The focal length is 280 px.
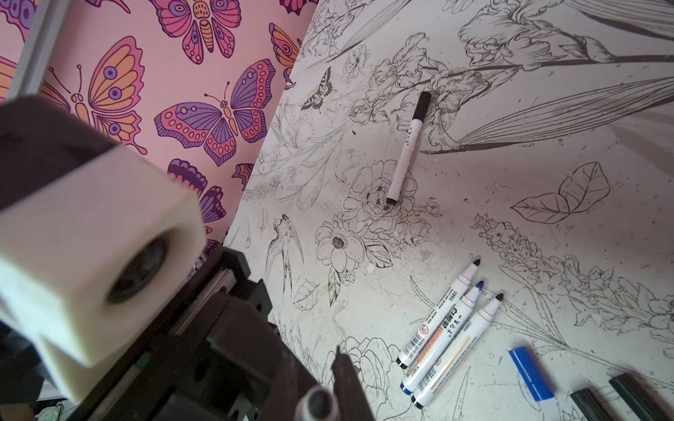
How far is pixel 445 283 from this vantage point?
29.1cm

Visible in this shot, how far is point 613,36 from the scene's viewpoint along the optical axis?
0.259 meters

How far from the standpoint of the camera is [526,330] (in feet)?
0.792

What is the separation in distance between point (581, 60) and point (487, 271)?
194 mm

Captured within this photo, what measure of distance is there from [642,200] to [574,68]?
0.123 m

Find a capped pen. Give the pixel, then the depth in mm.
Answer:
(408, 145), 347 mm

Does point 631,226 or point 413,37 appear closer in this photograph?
point 631,226

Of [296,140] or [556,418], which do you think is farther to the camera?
[296,140]

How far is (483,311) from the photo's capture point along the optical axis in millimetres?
254

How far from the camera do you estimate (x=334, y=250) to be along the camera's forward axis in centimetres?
39.8

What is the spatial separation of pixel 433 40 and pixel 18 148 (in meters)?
0.431

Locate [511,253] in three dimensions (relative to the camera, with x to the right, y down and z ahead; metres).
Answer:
(0.154, 0.036, 0.262)

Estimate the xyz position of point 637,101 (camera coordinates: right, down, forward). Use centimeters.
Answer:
(23.1, -7.9, 23.7)

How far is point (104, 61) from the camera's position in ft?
1.511

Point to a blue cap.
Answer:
[532,372]

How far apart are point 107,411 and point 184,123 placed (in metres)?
0.594

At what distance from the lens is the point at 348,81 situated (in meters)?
0.475

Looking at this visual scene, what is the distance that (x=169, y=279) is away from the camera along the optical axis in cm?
6.7

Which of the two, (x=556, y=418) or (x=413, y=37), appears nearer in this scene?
(x=556, y=418)
